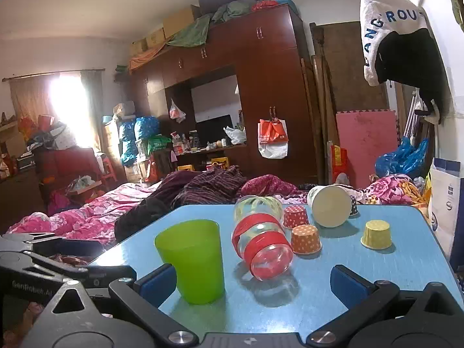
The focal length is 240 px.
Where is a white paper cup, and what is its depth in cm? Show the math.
Position in the image: (330, 205)
Endpoints: (327, 185), (331, 228)
Apparent span = sqrt((331 - 327)^2 + (228 - 185)^2) = 43 px
Actual span ≈ 7.3 cm
Distance from the camera = focal length * actual span / apparent span = 240 * 7.3 / 43 = 40.7 cm
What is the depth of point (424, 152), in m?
1.200
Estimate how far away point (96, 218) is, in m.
1.419
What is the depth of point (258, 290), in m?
0.277
